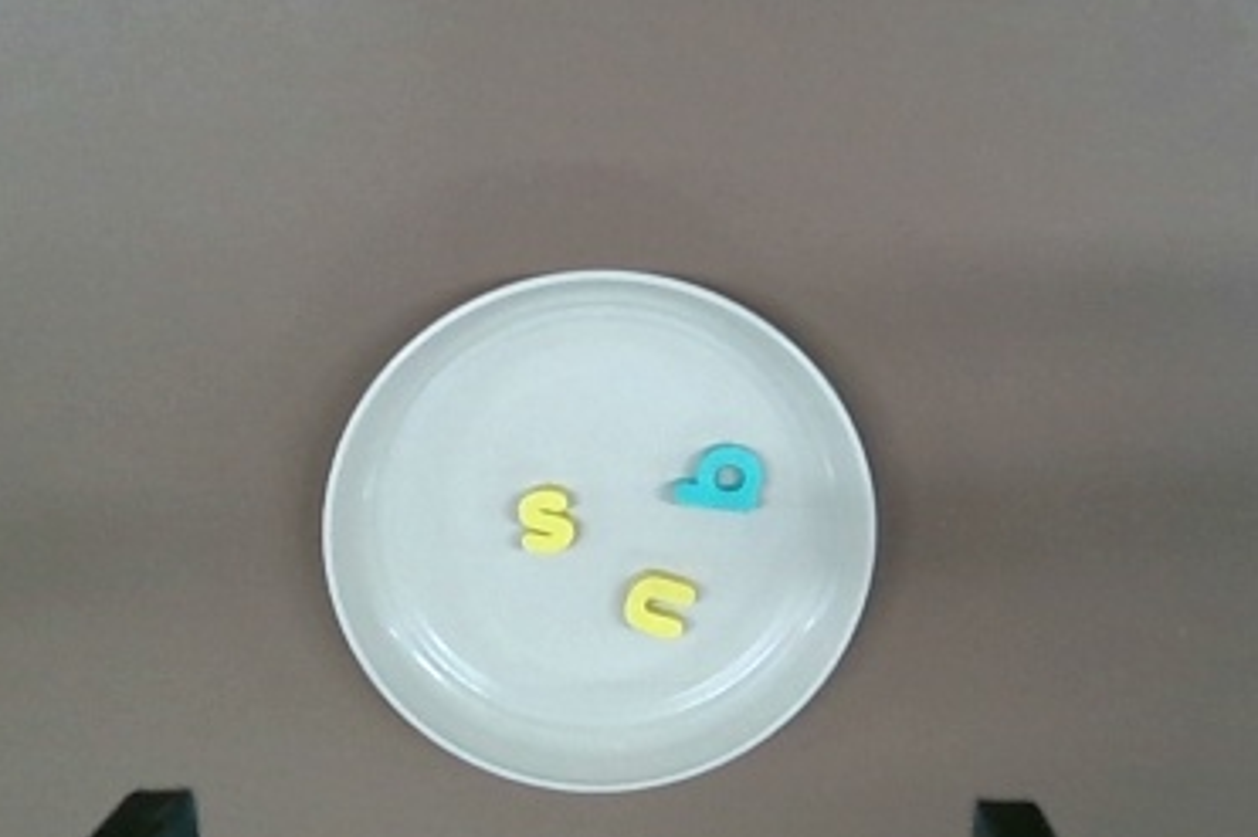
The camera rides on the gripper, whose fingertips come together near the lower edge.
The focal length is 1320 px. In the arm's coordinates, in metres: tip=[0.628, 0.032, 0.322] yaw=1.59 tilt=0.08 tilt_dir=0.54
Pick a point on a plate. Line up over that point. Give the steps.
Plate: at (473, 682)
Where the gripper would land: (610, 357)
Gap right in the image ≈ -0.055 m
Gap up in the image ≈ -0.125 m
Image right, in the arm's axes = (cos(yaw), sin(yaw)) = (cos(1.59), sin(1.59)) = (-0.019, 1.000)
Image up, in the arm's axes = (-sin(yaw), cos(yaw)) = (-1.000, -0.019)
Move = gap right × image right + gap up × image up = -0.055 × (-0.019, 1.000) + (-0.125) × (-1.000, -0.019) = (0.126, -0.053) m
Goal = tip + move = (0.628, 0.032) + (0.126, -0.053) = (0.754, -0.021) m
Distance to move = √(0.126² + (-0.053)²) = 0.137 m
Already lined up (within 0.02 m)? 0.137 ≥ 0.02, so no
